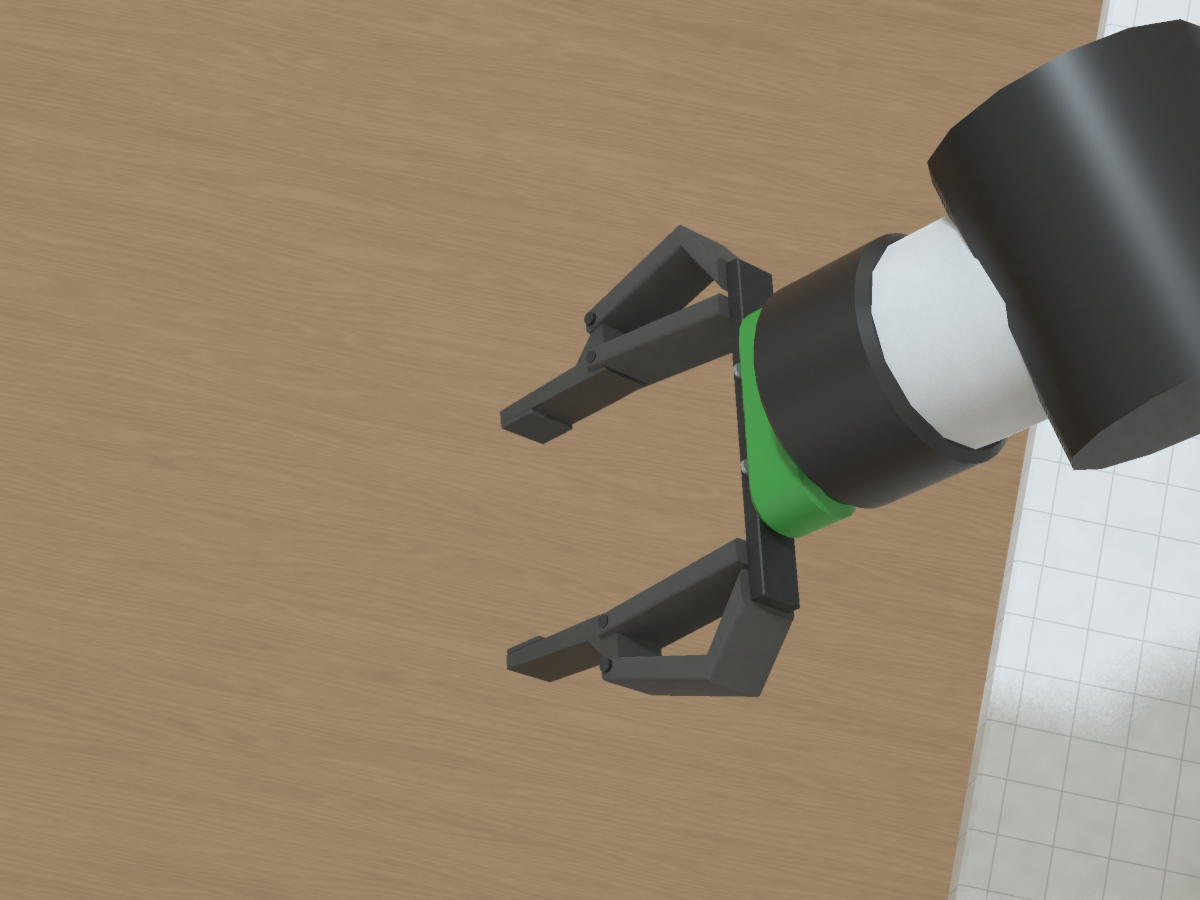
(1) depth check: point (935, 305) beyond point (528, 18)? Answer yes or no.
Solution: no
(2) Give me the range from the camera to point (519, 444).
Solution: 5.8 feet
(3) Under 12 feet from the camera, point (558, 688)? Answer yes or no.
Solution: yes
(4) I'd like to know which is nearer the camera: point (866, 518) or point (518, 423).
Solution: point (518, 423)
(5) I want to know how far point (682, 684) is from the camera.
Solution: 2.5 feet
